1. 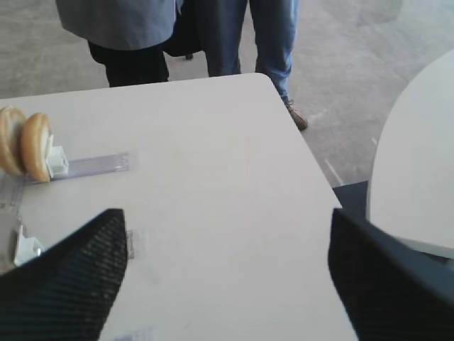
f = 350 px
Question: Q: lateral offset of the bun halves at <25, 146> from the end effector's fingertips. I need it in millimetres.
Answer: Best guess: 261 millimeters to the left.

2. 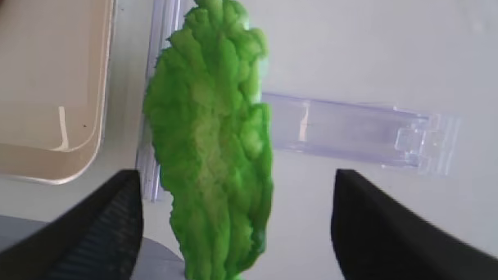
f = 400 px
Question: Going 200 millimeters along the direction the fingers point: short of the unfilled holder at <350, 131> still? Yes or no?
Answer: No

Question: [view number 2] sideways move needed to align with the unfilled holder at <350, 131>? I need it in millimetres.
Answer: My estimate is 69 millimeters to the right.

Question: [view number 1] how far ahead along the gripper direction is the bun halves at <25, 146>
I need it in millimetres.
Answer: 323 millimeters along the approach axis.

